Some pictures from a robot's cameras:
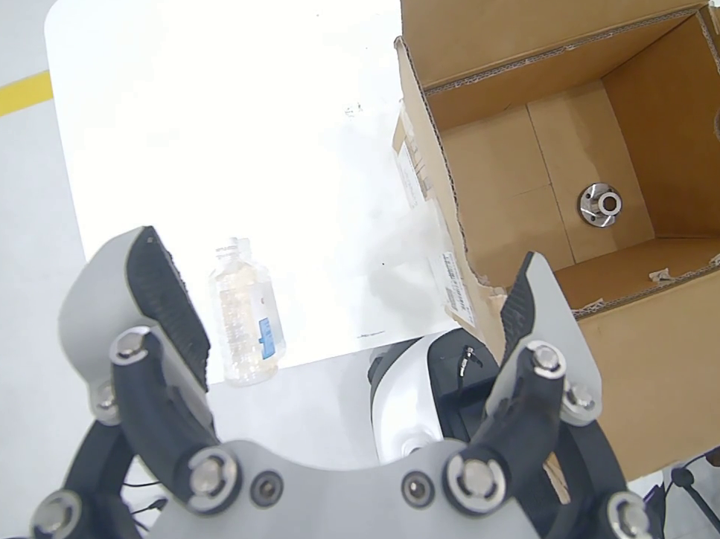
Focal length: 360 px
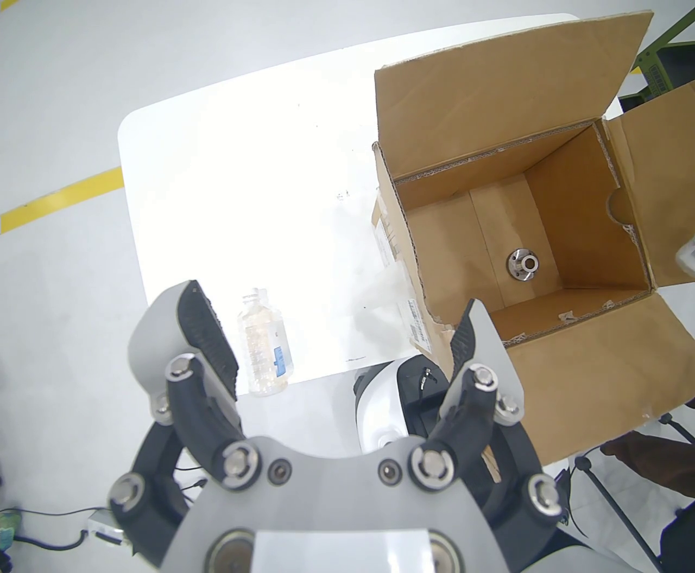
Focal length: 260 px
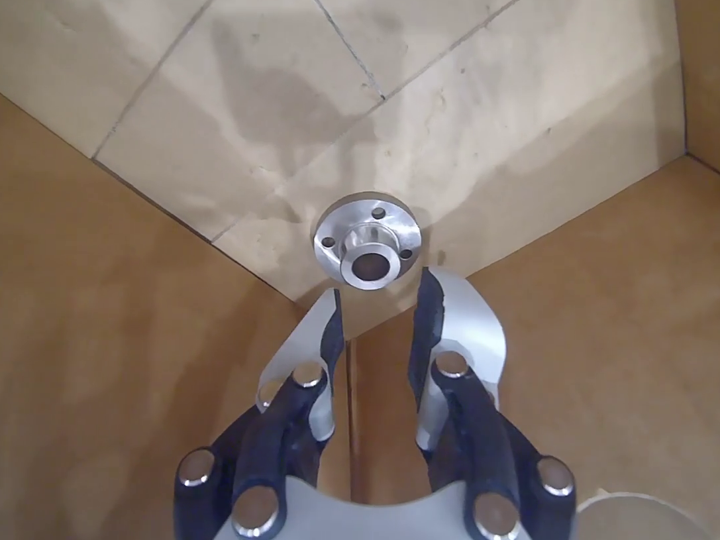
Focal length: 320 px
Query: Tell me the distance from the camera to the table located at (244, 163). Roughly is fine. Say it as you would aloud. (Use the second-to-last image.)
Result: forty-eight centimetres
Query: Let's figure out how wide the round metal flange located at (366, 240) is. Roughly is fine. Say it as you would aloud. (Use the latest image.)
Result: five centimetres
